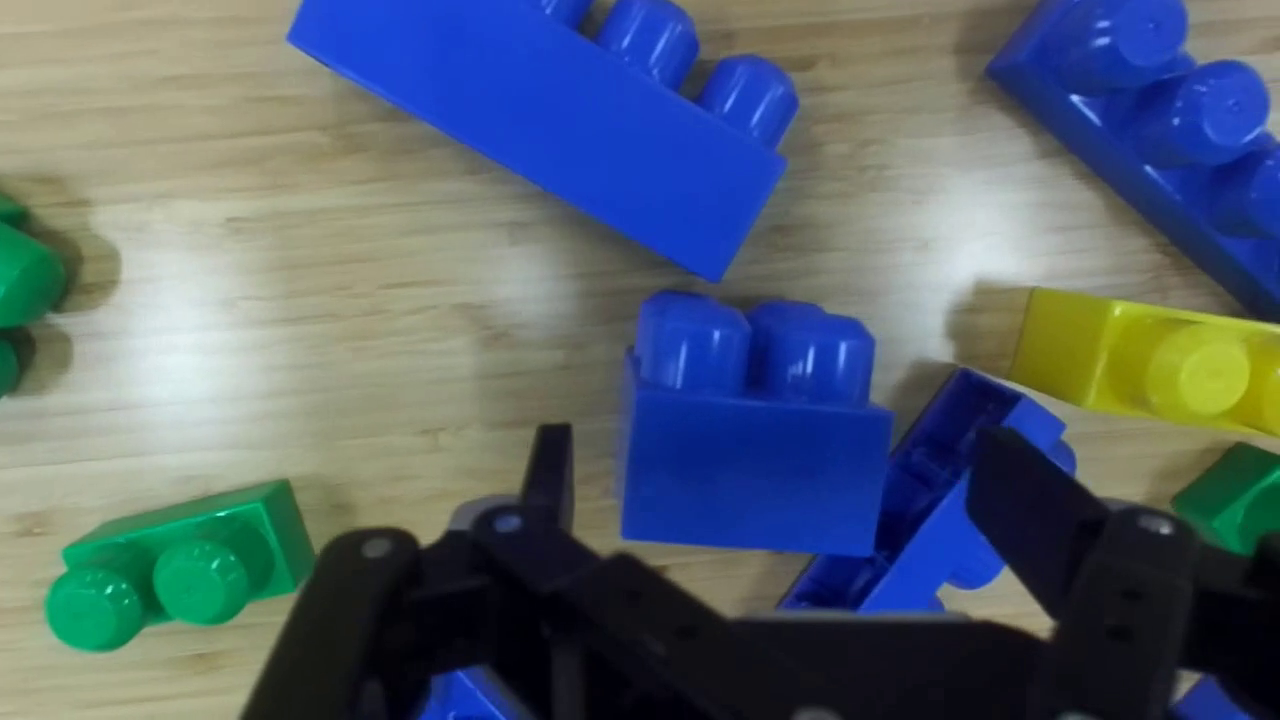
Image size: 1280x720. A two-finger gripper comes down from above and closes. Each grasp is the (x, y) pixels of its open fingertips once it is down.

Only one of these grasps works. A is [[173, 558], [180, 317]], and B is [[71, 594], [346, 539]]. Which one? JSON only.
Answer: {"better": "B", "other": "finger_hits_object"}

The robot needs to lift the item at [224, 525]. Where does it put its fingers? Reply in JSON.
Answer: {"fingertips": [[57, 559], [334, 539]]}

